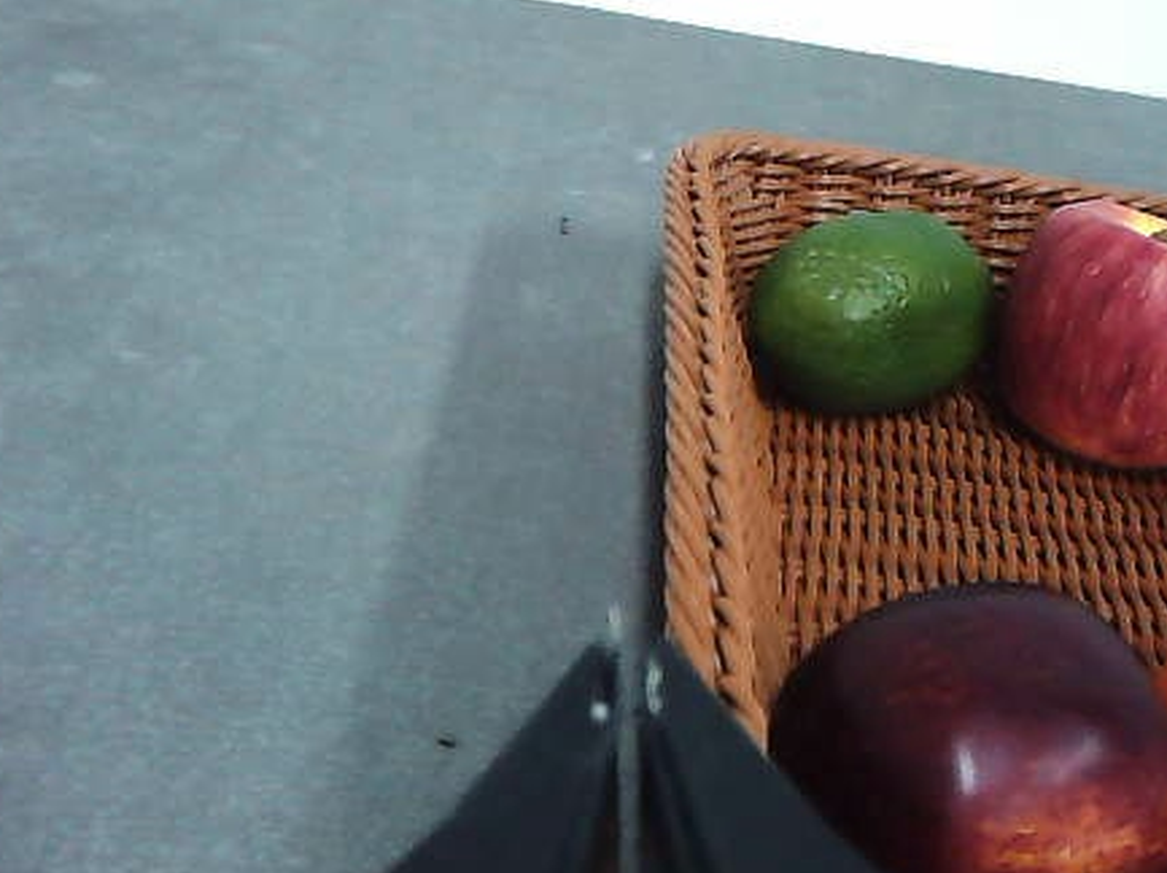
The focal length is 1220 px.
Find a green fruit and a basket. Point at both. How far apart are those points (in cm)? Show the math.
Green fruit: at (871, 303), depth ≈ 33.3 cm
Basket: at (807, 518), depth ≈ 32.1 cm
Gap across the image ≈ 6.1 cm
Depth gap = 33.3 - 32.1 = 1.2 cm
Straight-line distance = √(gap across the image² + depth gap²) = √(6.1² + 1.2²) = 6.2 cm
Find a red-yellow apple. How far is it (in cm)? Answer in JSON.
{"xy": [1136, 319], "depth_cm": 32.5}
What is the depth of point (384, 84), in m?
0.567
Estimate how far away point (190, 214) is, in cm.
43.5
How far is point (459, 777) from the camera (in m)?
0.250
